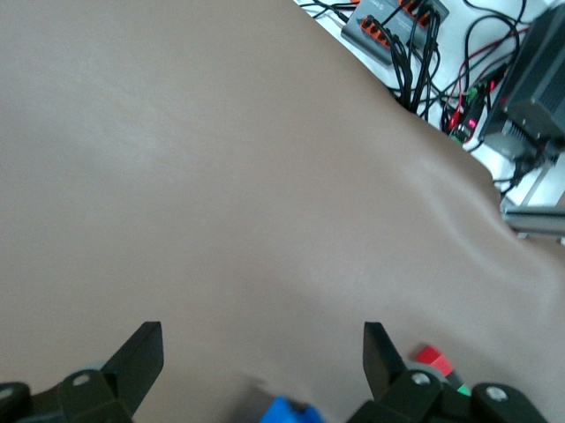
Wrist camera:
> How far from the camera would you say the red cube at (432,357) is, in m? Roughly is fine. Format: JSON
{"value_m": 0.54}
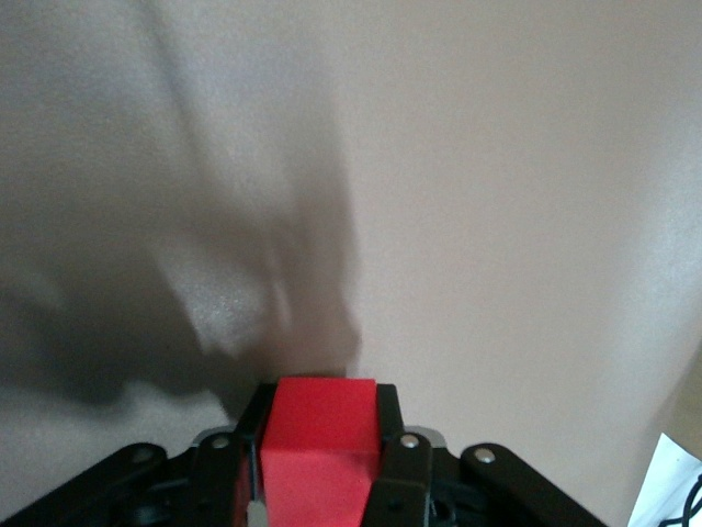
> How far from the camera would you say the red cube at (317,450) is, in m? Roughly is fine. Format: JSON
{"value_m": 0.12}
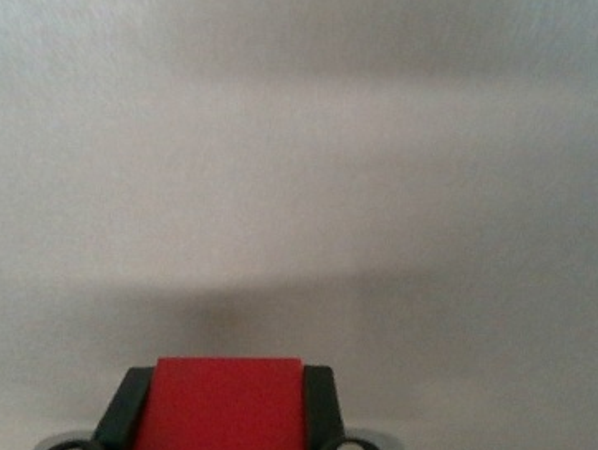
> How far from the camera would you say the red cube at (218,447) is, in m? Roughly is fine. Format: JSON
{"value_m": 0.13}
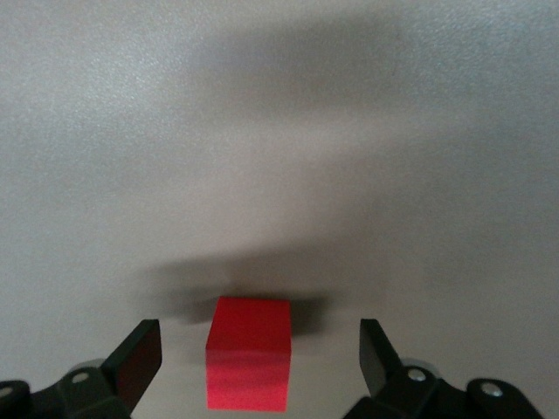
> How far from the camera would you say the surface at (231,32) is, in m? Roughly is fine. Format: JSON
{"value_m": 0.12}
